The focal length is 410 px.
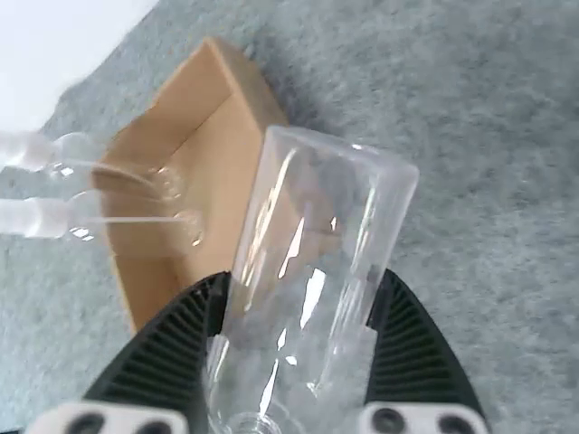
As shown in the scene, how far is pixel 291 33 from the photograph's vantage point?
1.062ft

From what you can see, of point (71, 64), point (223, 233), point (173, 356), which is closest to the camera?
point (173, 356)

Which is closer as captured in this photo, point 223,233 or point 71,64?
point 223,233

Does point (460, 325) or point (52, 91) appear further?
point (52, 91)

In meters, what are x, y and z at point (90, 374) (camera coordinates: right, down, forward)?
(-0.199, 0.151, 0.394)

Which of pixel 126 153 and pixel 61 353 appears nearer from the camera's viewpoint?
pixel 126 153

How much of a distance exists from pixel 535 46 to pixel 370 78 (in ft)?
0.320

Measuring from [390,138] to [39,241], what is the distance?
0.438 m

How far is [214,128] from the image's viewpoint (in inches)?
13.82

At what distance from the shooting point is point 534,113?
0.222 m

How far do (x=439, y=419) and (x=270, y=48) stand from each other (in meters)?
0.315

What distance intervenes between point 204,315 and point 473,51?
0.226 m

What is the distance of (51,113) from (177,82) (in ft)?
0.836

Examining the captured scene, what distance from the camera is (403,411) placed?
0.077 meters

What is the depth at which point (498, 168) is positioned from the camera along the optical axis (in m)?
0.227

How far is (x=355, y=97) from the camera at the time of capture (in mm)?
284

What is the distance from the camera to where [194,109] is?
340mm

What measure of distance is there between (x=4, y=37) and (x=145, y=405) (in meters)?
0.428

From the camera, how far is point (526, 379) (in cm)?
20.4

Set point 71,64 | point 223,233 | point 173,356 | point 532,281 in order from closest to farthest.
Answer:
point 173,356 → point 532,281 → point 223,233 → point 71,64

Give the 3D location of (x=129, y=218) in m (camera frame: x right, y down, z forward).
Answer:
(-0.131, 0.000, 0.318)

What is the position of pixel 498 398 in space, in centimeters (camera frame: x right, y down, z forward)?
(10.2, 9.2, 20.9)

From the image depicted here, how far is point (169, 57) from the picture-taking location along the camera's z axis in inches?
15.92
